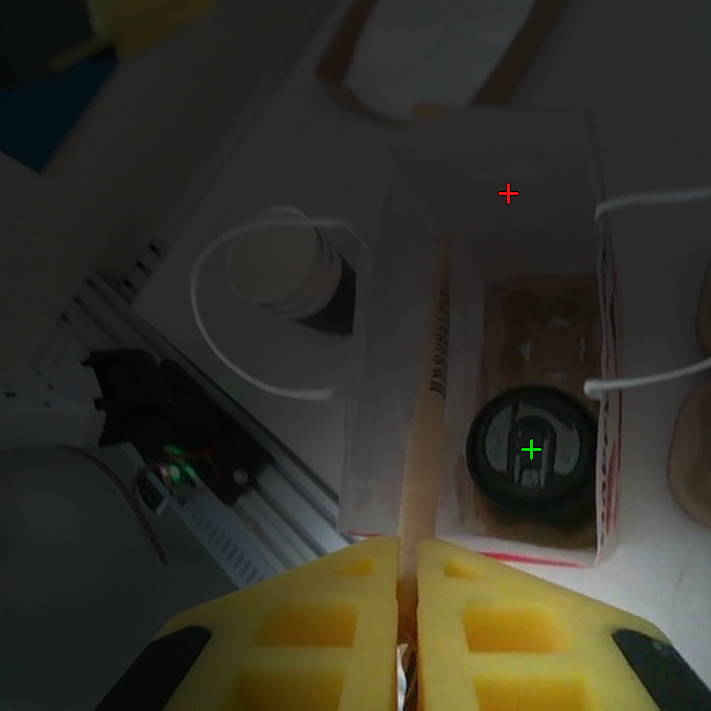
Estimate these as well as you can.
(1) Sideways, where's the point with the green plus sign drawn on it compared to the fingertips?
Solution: 0.078m right
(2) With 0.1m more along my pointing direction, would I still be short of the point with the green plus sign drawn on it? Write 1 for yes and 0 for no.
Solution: 1
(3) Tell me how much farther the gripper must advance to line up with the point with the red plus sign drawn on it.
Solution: 0.305m
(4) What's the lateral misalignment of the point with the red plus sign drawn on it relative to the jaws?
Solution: 0.063m right
